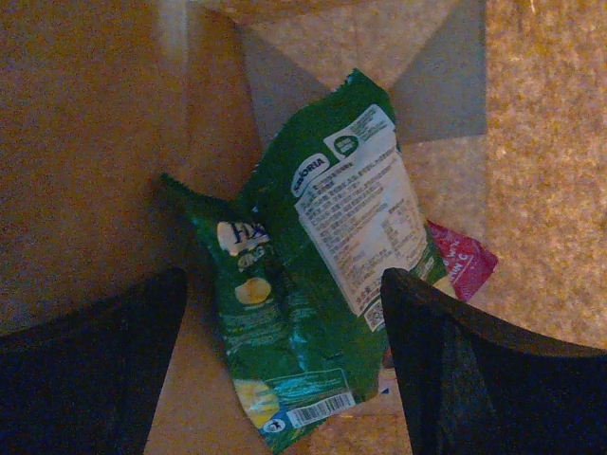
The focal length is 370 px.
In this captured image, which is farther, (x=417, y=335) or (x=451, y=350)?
(x=417, y=335)

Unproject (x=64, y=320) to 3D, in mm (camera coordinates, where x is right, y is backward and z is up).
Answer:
(-57, -88, -21)

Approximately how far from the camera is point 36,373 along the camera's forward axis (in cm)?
6.2

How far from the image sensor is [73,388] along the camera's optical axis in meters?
0.072

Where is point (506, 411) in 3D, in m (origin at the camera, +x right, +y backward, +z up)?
(0.036, -0.065, -0.032)

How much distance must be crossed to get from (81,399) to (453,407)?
0.262ft

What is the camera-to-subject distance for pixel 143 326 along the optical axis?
10.5cm

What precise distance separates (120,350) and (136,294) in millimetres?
19

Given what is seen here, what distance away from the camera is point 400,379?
0.124 meters

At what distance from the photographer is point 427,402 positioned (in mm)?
100

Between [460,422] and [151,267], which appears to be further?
[151,267]

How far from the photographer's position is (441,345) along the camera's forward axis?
0.091 metres

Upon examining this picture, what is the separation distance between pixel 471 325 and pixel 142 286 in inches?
3.65

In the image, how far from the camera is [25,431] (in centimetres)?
6.3

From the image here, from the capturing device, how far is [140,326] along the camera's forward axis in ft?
0.341

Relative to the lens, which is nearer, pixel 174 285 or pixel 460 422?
pixel 460 422
